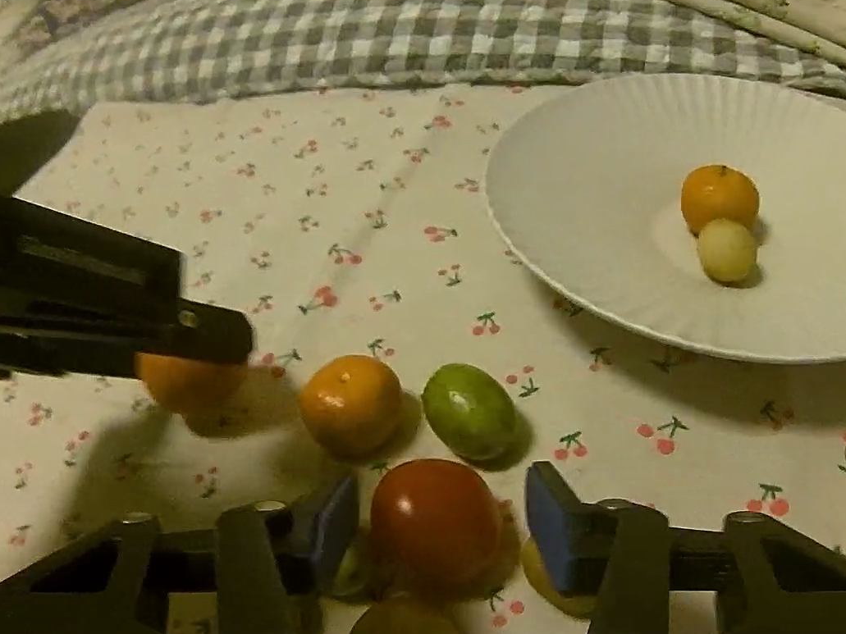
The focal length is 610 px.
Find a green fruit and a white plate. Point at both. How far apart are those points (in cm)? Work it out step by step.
Green fruit: pixel (468, 412), depth ~ 19.3 cm
White plate: pixel (593, 174), depth ~ 27.8 cm
Difference in the image plane ~ 11.8 cm
Depth difference = 27.8 - 19.3 = 8.5 cm
Straight-line distance = sqrt(difference in the image plane**2 + depth difference**2) = sqrt(11.8**2 + 8.5**2) = 14.5 cm
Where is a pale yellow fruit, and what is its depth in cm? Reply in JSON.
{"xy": [729, 249], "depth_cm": 22.7}
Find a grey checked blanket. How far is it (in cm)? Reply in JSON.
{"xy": [404, 3], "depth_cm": 42.4}
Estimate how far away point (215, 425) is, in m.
0.23
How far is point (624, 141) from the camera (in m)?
0.29
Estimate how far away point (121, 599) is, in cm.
6.3
